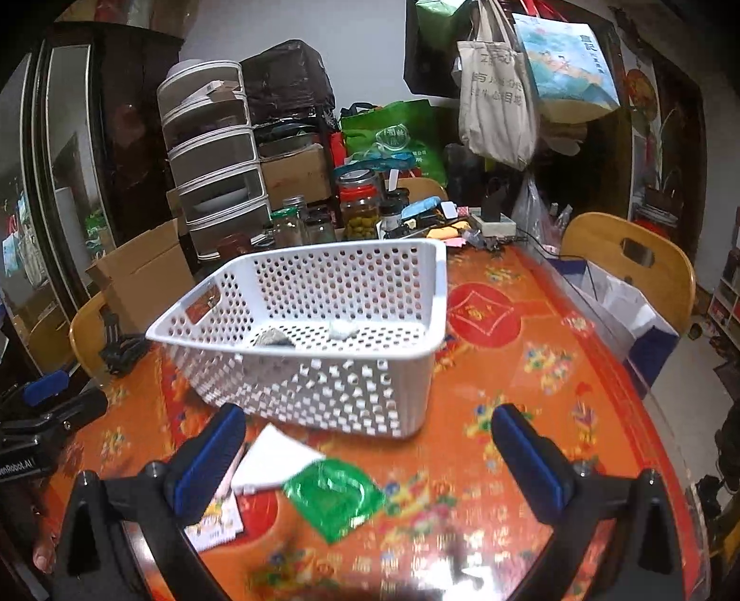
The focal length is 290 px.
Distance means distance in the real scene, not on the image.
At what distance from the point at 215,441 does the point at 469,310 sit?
0.389 m

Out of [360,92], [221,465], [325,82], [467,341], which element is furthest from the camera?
[360,92]

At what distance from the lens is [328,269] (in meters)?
0.387

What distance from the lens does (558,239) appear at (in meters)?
0.740

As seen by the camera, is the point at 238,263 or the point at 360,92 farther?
the point at 360,92

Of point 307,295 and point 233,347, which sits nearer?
point 233,347

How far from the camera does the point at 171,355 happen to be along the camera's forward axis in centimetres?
24.8

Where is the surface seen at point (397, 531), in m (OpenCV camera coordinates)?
(0.022, 0.177, 0.171)

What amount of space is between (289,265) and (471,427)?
310 mm

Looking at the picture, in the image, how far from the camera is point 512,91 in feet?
1.806

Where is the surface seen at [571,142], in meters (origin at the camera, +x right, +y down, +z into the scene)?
(0.611, -0.496, 0.631)

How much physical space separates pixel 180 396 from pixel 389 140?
1.050 m

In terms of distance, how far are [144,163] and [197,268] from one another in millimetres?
726

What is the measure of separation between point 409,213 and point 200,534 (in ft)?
2.304

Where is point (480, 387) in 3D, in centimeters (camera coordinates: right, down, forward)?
(11.9, 9.2, 28.5)

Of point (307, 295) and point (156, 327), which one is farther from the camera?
point (307, 295)

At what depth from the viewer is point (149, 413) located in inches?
12.00

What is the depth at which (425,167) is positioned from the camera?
1034 millimetres

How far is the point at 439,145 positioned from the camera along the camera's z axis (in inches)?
40.97

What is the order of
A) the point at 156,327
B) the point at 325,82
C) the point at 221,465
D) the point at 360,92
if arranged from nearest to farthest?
the point at 221,465
the point at 156,327
the point at 325,82
the point at 360,92

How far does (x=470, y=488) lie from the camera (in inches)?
7.59

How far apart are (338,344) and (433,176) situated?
92.0 centimetres

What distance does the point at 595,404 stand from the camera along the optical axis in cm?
22.7
